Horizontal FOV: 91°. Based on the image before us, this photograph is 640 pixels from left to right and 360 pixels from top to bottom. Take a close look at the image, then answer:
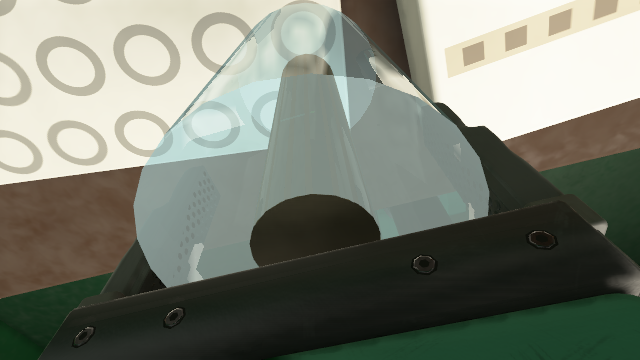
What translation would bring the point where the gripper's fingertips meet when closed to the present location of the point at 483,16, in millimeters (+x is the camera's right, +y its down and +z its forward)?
(138, -123, 109)

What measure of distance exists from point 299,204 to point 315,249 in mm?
18

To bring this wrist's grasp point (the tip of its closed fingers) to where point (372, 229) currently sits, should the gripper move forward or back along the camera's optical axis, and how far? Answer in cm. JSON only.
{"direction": "back", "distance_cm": 5.8}

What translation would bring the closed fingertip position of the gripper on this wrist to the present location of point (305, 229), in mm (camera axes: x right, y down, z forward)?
(-1, 27, -60)

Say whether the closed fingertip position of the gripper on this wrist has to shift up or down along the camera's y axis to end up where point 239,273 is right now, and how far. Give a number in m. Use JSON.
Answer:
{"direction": "down", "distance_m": 0.033}

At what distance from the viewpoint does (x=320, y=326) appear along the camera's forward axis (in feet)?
0.177

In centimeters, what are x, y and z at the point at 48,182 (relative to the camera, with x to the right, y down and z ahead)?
(-36.9, 0.3, 42.9)

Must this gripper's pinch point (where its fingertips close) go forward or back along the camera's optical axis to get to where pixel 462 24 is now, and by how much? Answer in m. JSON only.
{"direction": "forward", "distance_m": 0.112}

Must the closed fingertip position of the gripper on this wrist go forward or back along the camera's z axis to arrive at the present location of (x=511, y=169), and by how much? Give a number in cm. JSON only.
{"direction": "back", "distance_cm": 6.1}

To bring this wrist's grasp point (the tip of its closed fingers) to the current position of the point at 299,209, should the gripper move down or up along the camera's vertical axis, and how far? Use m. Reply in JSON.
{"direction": "down", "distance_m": 0.021}

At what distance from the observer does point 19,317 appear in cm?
172.8

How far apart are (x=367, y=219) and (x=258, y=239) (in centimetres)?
3.3

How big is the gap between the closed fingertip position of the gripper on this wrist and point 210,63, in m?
0.253

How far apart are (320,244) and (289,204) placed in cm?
1.8

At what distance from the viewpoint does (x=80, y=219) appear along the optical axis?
0.467 meters

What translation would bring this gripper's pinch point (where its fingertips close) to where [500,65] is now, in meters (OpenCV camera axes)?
(0.166, -0.091, 0.132)

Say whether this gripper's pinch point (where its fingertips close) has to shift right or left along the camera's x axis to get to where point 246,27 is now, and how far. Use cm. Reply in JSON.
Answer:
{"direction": "left", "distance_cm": 7.3}

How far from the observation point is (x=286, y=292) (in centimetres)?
6.1

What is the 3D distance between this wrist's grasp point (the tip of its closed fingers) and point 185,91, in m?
0.273

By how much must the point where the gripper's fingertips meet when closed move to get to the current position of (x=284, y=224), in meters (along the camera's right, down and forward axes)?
(-0.007, 0.025, -0.061)
